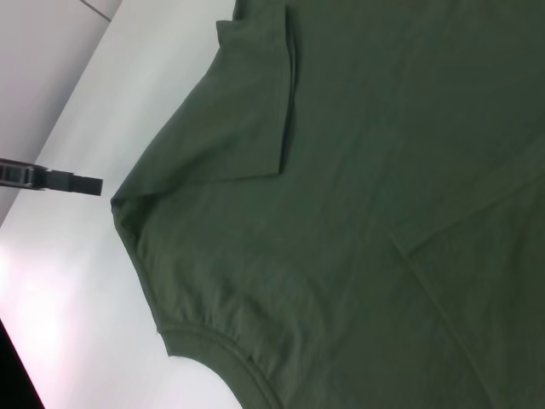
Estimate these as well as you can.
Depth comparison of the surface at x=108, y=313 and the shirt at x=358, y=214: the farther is the surface at x=108, y=313.
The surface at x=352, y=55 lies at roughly 41.9 centimeters from the camera.
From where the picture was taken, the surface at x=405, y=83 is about 37.3 centimeters away.
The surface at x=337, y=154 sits 39.2 centimeters from the camera.
